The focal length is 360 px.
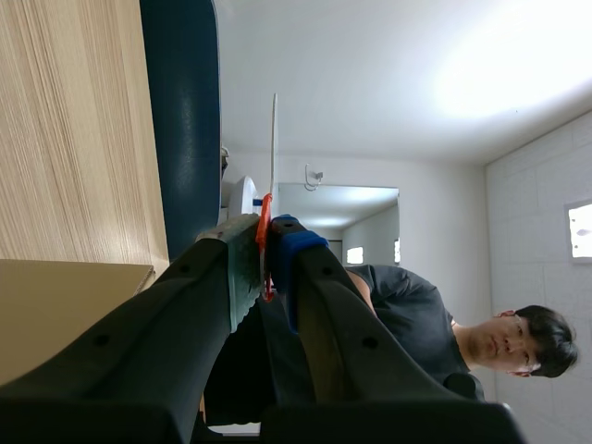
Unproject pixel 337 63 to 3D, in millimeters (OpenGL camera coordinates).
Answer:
(166, 727, -1677)

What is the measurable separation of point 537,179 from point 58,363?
2800 millimetres

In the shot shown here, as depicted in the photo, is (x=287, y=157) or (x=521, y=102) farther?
(x=287, y=157)

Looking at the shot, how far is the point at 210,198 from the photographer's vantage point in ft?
2.027

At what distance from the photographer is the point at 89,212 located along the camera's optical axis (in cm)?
32.6

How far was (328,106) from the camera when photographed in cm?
208.2

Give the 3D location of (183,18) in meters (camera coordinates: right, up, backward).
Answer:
(-0.158, 0.268, -0.479)

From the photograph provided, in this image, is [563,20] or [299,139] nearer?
[563,20]

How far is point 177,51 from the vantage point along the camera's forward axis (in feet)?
1.610

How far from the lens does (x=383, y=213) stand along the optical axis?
119.91 inches

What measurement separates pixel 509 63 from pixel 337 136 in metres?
1.105

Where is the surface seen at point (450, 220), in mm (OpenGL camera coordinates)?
(1166, -8, -2818)

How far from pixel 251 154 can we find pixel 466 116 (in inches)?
60.20

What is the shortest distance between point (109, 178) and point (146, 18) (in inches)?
9.02

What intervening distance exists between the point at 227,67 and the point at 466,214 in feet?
6.892

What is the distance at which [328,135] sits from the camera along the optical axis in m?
2.471

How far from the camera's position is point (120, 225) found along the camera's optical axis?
393 mm

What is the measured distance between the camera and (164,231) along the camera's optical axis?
0.548m

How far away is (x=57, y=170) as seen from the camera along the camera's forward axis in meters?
0.275

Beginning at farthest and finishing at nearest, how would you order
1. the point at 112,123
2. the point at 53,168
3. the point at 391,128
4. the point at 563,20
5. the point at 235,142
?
1. the point at 235,142
2. the point at 391,128
3. the point at 563,20
4. the point at 112,123
5. the point at 53,168

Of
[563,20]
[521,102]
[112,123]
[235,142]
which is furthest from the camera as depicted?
[235,142]

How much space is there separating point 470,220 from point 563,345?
80.41 inches

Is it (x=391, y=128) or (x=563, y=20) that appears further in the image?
(x=391, y=128)
